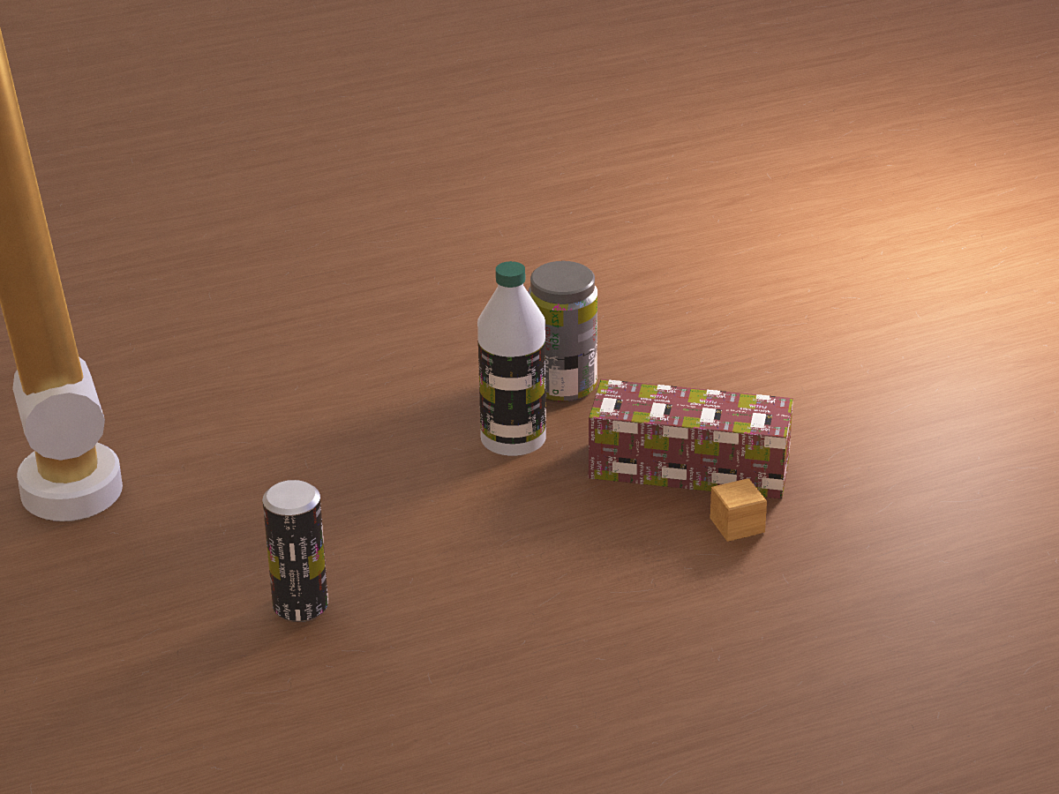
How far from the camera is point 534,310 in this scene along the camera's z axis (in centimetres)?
227.1

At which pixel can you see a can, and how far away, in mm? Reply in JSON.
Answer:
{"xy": [296, 550], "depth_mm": 2065}

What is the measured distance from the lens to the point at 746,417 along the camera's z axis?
7.406 feet

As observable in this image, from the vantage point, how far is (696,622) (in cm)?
211.1

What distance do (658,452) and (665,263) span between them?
45.4 centimetres

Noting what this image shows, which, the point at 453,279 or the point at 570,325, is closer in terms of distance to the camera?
the point at 570,325

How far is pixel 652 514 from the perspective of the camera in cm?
225.2

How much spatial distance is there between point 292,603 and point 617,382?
43.4 cm

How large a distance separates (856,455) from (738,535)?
197mm

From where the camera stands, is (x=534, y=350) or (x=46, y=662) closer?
(x=46, y=662)

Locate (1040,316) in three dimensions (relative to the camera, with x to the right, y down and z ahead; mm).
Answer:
(585, -93, 2558)

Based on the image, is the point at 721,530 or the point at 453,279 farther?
the point at 453,279

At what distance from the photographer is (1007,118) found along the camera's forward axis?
2.971 m

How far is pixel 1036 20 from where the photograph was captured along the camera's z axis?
3.227 metres

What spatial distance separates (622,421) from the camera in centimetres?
225.6

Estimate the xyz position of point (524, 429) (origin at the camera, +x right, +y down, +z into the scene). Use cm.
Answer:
(-0.5, 3.4, 232.4)

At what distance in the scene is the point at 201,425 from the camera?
2392 mm

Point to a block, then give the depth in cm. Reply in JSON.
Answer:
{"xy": [738, 509], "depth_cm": 219.4}

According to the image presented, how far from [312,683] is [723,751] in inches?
15.00
